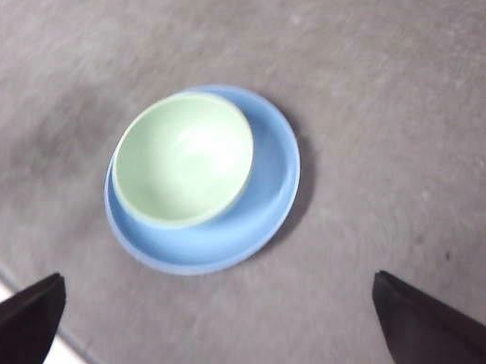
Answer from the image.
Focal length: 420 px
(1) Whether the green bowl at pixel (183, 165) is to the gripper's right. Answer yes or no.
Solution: no
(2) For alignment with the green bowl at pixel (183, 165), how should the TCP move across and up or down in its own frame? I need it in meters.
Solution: left 0.036 m, down 0.065 m
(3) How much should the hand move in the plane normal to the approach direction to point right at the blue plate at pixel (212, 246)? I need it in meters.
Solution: left 0.006 m, down 0.124 m
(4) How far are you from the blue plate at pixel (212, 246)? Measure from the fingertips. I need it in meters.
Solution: 0.272 m
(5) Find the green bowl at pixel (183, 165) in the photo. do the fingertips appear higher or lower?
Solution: lower
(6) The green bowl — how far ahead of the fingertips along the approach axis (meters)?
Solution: 0.306 m
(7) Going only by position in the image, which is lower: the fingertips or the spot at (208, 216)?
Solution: the fingertips
